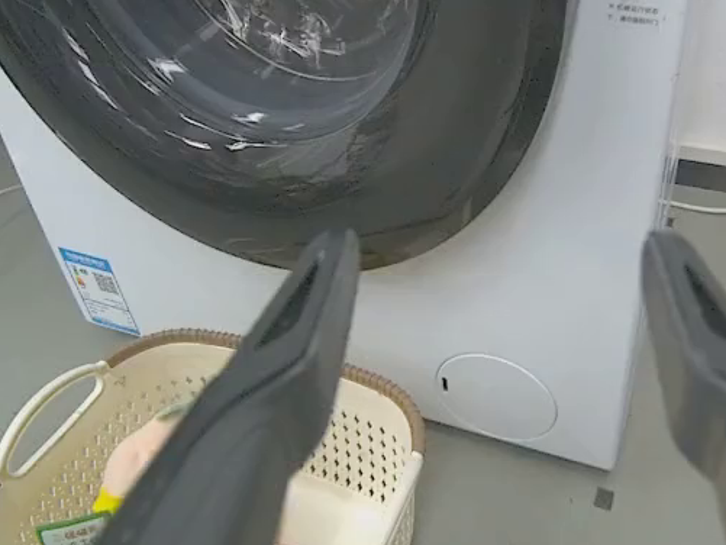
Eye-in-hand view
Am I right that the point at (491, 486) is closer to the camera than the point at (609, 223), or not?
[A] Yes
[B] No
B
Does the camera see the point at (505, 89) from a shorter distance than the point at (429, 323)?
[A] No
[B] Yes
B
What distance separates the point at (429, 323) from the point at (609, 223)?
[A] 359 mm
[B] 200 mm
B
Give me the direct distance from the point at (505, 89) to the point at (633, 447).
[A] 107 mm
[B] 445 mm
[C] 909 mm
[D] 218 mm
B
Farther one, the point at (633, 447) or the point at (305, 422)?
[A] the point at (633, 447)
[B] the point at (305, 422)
A
